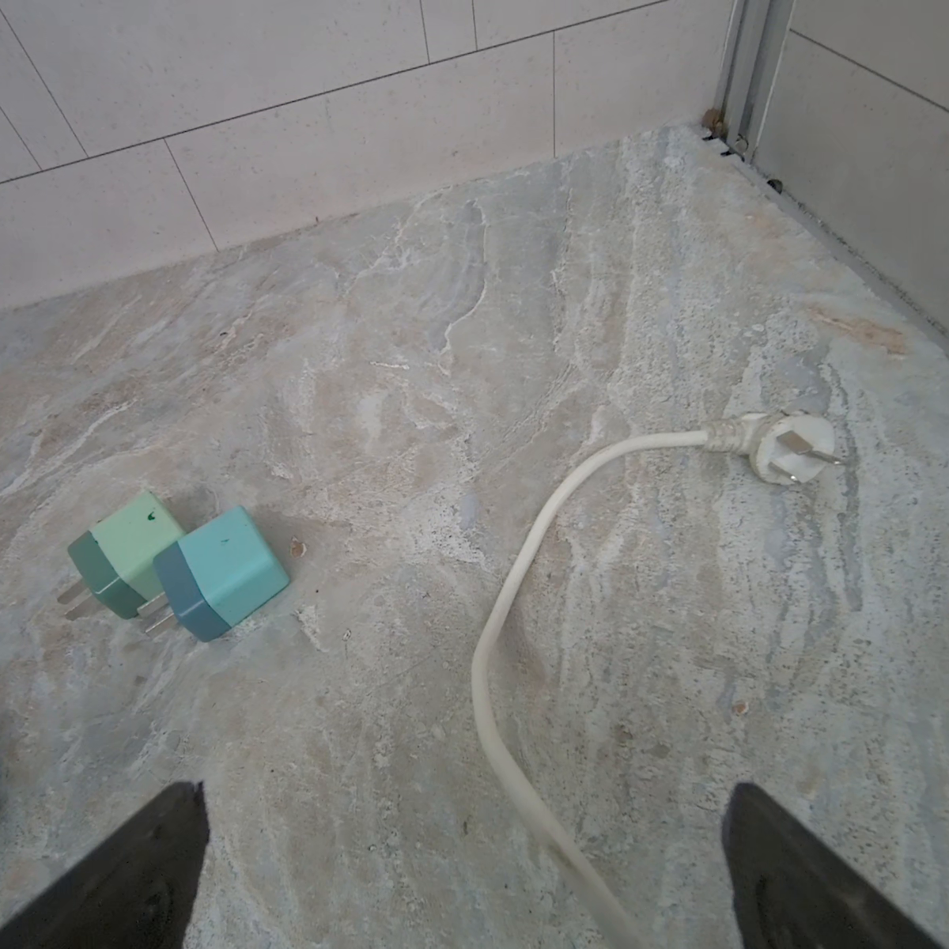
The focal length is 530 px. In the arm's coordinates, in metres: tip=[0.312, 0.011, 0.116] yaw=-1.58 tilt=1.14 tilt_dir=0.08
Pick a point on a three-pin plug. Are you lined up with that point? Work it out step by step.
Three-pin plug: pixel (787, 448)
Going straight down, the gripper lands at: (501, 882)
Offset right in the picture ~ 0.133 m
Offset up in the picture ~ 0.140 m
Picture right, in the arm's axes = (cos(yaw), sin(yaw)) = (cos(-1.58), sin(-1.58)) = (-0.009, -1.000)
Picture up, in the arm's axes = (-sin(yaw), cos(yaw)) = (1.000, -0.009)
Move = offset right * picture right + offset up * picture up = 0.133 * (-0.009, -1.000) + 0.140 * (1.000, -0.009) = (0.139, -0.134) m
Goal = tip + move = (0.312, 0.011) + (0.139, -0.134) = (0.451, -0.123) m
Length of the move = sqrt(0.139**2 + (-0.134)**2) = 0.193 m
Lined up (within 0.02 m)? 0.193 >= 0.02, so no
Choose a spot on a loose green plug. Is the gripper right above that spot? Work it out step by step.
Loose green plug: pixel (124, 550)
Going straight down, the gripper lands at: (501, 882)
Offset right in the picture ~ -0.165 m
Offset up in the picture ~ 0.122 m
Picture right, in the arm's axes = (cos(yaw), sin(yaw)) = (cos(-1.58), sin(-1.58)) = (-0.009, -1.000)
Picture up, in the arm's axes = (-sin(yaw), cos(yaw)) = (1.000, -0.009)
Move = offset right * picture right + offset up * picture up = -0.165 * (-0.009, -1.000) + 0.122 * (1.000, -0.009) = (0.123, 0.164) m
Goal = tip + move = (0.312, 0.011) + (0.123, 0.164) = (0.435, 0.175) m
Length of the move = sqrt(0.123**2 + 0.164**2) = 0.205 m
Lined up (within 0.02 m)? 0.205 >= 0.02, so no
